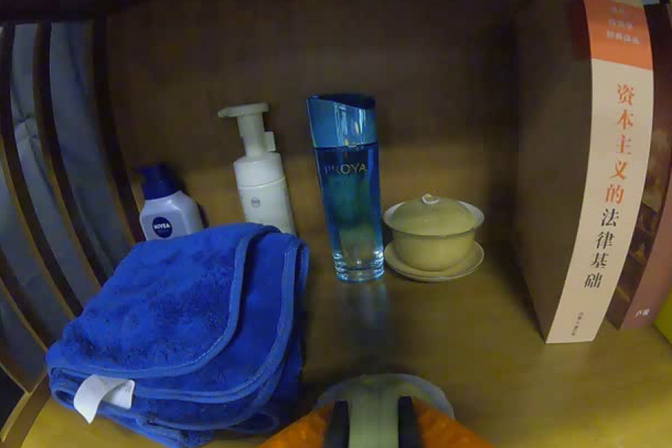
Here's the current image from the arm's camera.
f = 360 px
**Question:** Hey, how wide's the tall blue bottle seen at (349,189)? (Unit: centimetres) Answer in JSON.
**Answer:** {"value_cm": 4.3}

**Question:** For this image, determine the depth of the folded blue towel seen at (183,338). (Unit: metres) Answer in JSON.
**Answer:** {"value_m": 0.180}

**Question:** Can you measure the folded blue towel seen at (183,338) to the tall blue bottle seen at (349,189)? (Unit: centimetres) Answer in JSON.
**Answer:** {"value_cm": 16.4}

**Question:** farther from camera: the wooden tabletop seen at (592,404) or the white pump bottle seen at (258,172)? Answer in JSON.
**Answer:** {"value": "white pump bottle"}

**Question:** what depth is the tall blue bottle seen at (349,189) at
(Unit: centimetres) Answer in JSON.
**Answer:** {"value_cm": 26.1}

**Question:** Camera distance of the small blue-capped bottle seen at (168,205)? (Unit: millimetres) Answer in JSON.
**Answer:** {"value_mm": 302}

